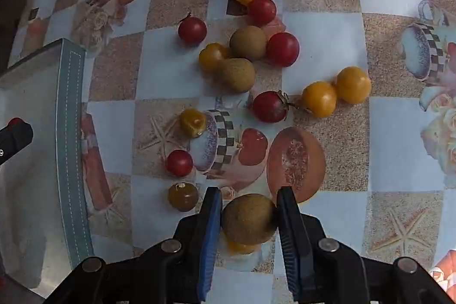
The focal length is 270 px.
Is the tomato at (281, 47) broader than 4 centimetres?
no

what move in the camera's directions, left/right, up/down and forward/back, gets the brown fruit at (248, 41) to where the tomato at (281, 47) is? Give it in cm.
right 2.2 centimetres, down 0.5 centimetres, back 0.3 centimetres

